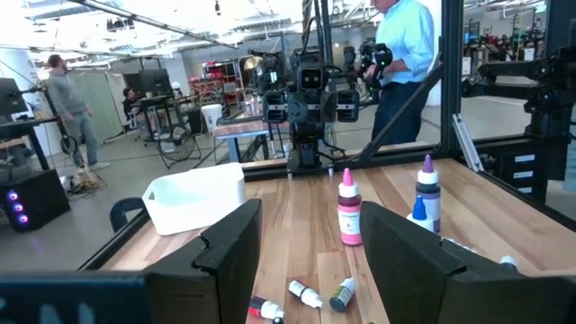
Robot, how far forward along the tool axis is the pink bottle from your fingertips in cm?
28.9 cm.

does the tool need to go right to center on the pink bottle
Yes.

